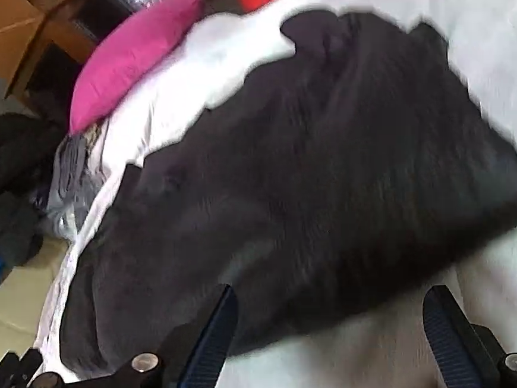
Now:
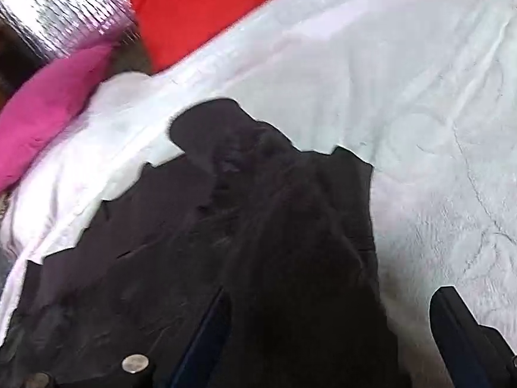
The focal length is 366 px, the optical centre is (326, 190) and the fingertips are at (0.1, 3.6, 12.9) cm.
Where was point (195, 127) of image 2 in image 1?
[303, 26]
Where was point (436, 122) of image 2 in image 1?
[496, 16]
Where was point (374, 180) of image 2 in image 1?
[449, 53]
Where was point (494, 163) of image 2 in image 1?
out of view
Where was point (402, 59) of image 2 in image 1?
out of view
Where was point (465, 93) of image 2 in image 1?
out of view
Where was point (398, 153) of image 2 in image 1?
[467, 36]
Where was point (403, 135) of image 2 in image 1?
[471, 24]
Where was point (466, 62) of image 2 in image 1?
out of view
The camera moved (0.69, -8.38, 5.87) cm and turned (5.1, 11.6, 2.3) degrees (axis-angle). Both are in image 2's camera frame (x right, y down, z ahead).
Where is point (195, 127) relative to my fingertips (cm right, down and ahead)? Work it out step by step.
Match in image 1: (303, 26)
Lens distortion: too large to triangulate
Depth by eye ≈ 28.7 cm
Right of the camera ≈ -10.9 cm
Down from the camera ≈ -5.2 cm
From the fingertips = (right, down, depth) − fingertips = (-10.9, -5.2, 28.7) − (0.1, 3.6, 12.9) = (-11.0, -8.8, 15.8) cm
Between the fingers? no
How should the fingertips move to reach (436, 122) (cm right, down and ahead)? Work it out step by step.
Match in image 1: (496, 16)
Lens distortion: too large to triangulate
Depth by eye ≈ 25.3 cm
Right of the camera ≈ 7.9 cm
Down from the camera ≈ -4.9 cm
From the fingertips = (right, down, depth) − fingertips = (7.9, -4.9, 25.3) − (0.1, 3.6, 12.9) = (7.8, -8.5, 12.4) cm
Between the fingers? no
